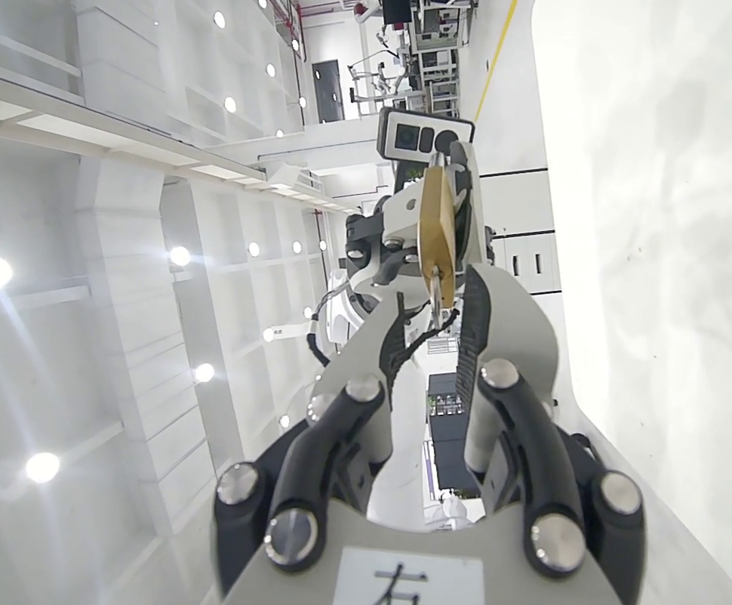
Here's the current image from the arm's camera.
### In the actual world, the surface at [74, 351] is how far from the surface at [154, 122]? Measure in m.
2.49 m.

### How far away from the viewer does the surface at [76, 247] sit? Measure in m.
3.54 m.

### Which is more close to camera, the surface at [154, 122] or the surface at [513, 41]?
The surface at [513, 41].

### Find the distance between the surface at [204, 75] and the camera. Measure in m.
4.80 m.

